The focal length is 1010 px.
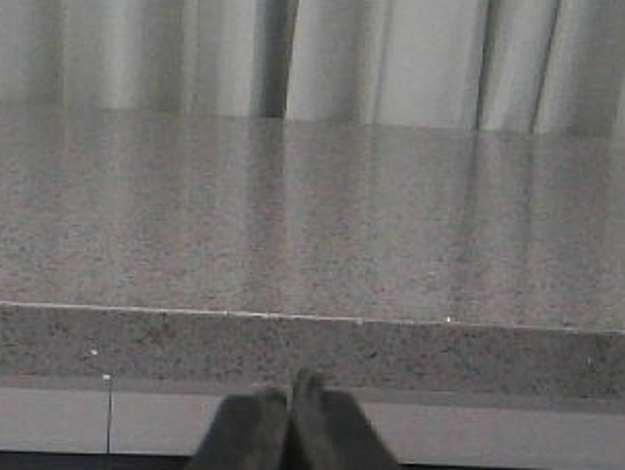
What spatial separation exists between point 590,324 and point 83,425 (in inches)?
10.80

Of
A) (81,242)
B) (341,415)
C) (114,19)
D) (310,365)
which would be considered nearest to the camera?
(341,415)

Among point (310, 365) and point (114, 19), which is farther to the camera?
point (114, 19)

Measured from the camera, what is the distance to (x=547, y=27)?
110.7cm

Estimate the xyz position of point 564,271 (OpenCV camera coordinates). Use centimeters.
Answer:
(15.3, 2.2, 62.1)

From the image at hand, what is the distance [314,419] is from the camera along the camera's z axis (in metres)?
0.113

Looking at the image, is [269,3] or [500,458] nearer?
[500,458]

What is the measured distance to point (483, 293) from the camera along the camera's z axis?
57.3 cm

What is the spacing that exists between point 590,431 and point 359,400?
127mm

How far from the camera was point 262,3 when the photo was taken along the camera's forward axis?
1.075m

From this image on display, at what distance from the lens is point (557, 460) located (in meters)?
0.554

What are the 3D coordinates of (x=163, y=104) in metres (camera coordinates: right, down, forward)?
(-0.166, -0.146, 1.122)

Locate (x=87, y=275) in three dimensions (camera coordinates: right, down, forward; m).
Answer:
(-0.125, 0.022, 0.559)

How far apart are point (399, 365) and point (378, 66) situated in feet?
2.124

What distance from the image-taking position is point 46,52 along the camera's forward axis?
1.107 m

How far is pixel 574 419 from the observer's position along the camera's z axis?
54.5 centimetres

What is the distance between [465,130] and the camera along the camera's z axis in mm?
1103

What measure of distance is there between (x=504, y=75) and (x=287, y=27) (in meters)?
0.243

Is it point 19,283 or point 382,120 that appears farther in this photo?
point 382,120

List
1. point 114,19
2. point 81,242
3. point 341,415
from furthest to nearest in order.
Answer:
point 114,19
point 81,242
point 341,415

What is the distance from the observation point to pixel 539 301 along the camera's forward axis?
0.563 metres

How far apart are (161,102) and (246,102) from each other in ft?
0.317

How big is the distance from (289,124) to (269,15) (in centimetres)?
12.2
